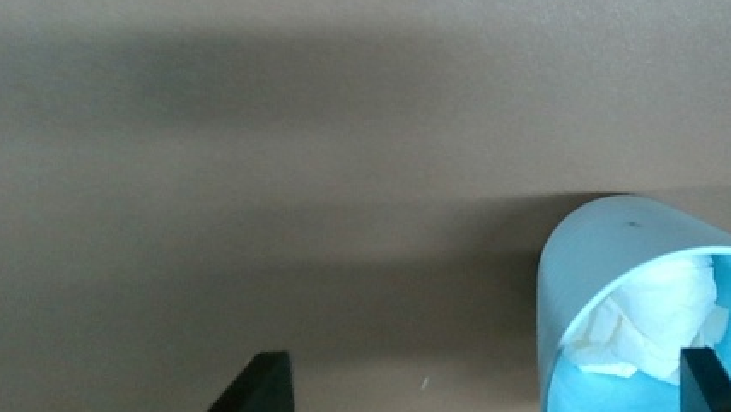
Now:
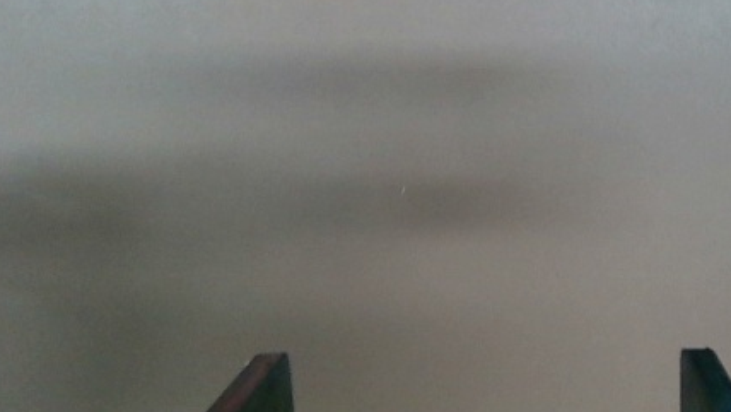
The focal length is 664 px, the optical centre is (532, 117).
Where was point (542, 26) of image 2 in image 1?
[704, 44]
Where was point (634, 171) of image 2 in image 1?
out of view
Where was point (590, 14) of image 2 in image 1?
out of view
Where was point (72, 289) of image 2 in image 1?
out of view
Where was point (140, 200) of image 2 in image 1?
out of view
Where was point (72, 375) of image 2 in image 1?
out of view
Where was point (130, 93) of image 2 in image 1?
out of view
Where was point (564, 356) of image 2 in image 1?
out of view
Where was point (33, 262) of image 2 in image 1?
out of view
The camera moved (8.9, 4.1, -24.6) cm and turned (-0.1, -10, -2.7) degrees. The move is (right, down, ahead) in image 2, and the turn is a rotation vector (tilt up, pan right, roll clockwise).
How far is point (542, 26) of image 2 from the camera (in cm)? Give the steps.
In image 1: (704, 44)
Lens distortion: small
Corrected for the turn = (704, 44) rotated by (0.1, 10, 2.7) degrees = (839, 50)
Parallax in x = 839 − 542 = 297 px
Pixels from centre = 839 − 532 = 307 px
Depth = (focal length × move right − pixels from centre × move ahead) / parallax = (664 × 8.9 − 307 × (-24.6)) / 297 = (5909.6 − (-7552.2)) / 297 = 13461.8 / 297 = 45.3 cm
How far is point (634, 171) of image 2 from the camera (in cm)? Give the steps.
In image 1: out of view, so can't triangulate
Estimated depth ≈ 46.6 cm
